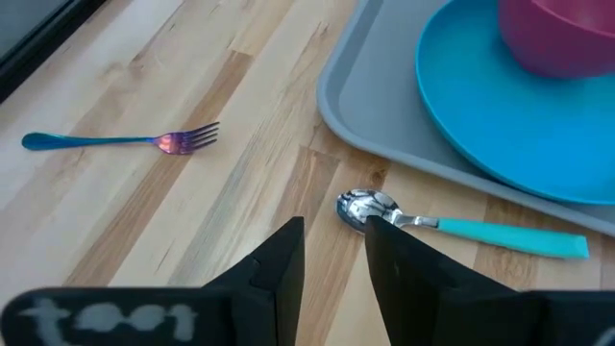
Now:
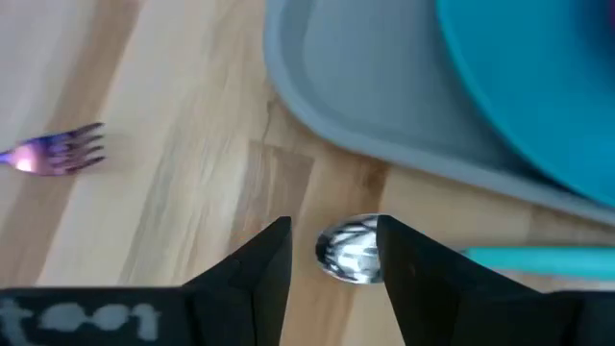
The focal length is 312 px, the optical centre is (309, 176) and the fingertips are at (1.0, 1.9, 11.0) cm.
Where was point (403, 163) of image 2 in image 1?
[397, 160]
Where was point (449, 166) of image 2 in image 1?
[425, 162]
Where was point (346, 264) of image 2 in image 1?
[355, 210]
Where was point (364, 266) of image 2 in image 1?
[366, 214]
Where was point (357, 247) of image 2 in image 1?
[363, 202]
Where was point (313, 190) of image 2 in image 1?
[337, 178]
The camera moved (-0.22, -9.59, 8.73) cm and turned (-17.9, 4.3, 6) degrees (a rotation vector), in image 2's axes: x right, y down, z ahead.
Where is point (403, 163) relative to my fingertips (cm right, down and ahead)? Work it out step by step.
In image 1: (397, 160)
Lens distortion: small
Corrected for the turn = (397, 160) rotated by (17.9, -4.3, -6) degrees = (370, 50)
Shift in y = 50 - 163 = -113 px
Pixels from centre = 50 - 176 = -126 px
Depth = (focal length * move down - pixels from centre * move ahead) / shift = (312 * (-9.59) - (-126) * 8.73) / (-113) = (-2992.08 - (-1099.98)) / (-113) = -1892.1 / (-113) = 16.7 cm
Right of the camera = (x - centre x) * depth / focal length = (403 - 309) * 16.7 / 312 = 5.0 cm
Down from the camera = (y - centre y) * depth / focal length = (163 - 176) * 16.7 / 312 = -0.7 cm
From the fingertips = (right, down, depth) - fingertips = (5.0, -0.7, 16.7) - (1.0, 1.9, 11.0) = (4.0, -2.6, 5.7) cm
Is that point where the fingertips would close? no
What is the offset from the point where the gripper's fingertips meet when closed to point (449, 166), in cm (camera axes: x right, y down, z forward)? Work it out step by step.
In image 1: (425, 162)
Lens distortion: small
Corrected for the turn = (425, 162) rotated by (17.9, -4.3, -6) degrees = (399, 50)
Shift in y = 50 - 166 = -116 px
Pixels from centre = 50 - 176 = -126 px
Depth = (focal length * move down - pixels from centre * move ahead) / shift = (312 * (-9.59) - (-126) * 8.73) / (-116) = (-2992.08 - (-1099.98)) / (-116) = -1892.1 / (-116) = 16.3 cm
Right of the camera = (x - centre x) * depth / focal length = (449 - 309) * 16.3 / 312 = 7.3 cm
Down from the camera = (y - centre y) * depth / focal length = (166 - 176) * 16.3 / 312 = -0.5 cm
From the fingertips = (right, down, depth) - fingertips = (7.3, -0.5, 16.3) - (1.0, 1.9, 11.0) = (6.3, -2.4, 5.3) cm
Is that point where the fingertips would close? no
